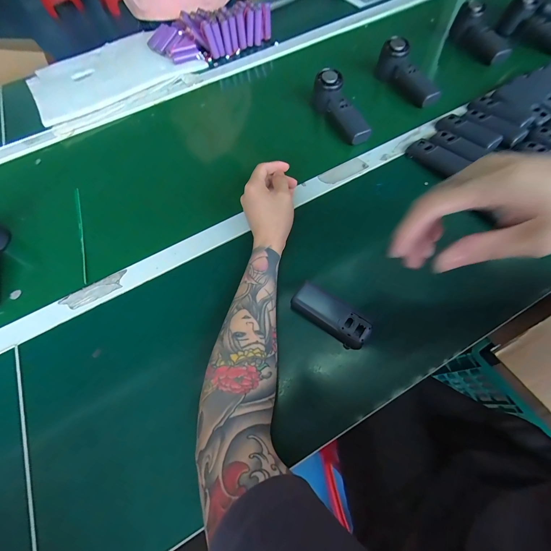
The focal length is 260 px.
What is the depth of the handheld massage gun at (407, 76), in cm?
54.7
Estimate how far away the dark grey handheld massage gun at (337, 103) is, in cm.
50.3
